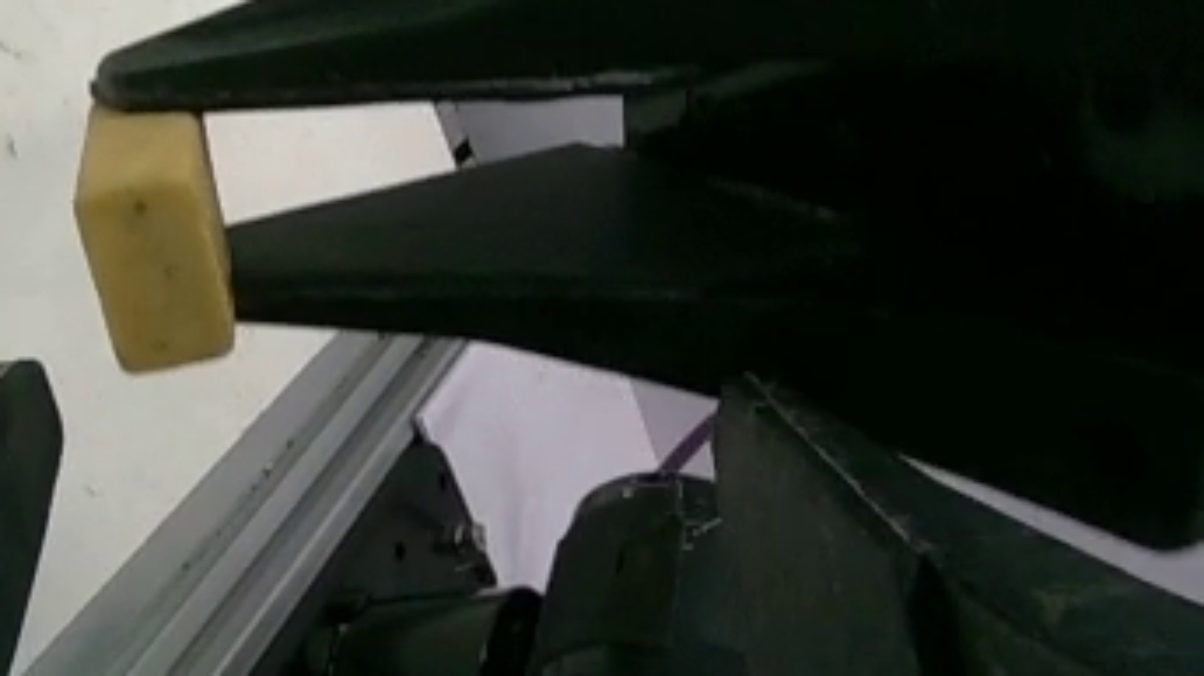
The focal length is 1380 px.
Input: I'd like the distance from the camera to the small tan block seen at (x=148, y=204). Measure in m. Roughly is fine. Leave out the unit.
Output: 0.14
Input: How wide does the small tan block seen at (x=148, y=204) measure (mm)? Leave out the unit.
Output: 14
